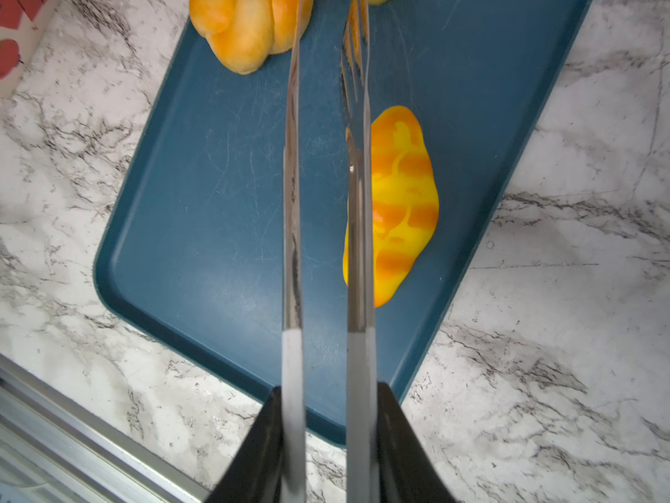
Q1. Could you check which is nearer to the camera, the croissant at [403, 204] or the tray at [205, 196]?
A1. the croissant

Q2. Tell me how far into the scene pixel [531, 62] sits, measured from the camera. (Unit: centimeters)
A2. about 20.5 centimeters

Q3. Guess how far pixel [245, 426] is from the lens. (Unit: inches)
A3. about 9.4 inches

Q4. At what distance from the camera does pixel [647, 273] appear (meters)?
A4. about 0.207 meters

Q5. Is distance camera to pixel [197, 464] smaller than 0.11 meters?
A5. no

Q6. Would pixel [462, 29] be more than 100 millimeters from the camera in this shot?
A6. yes

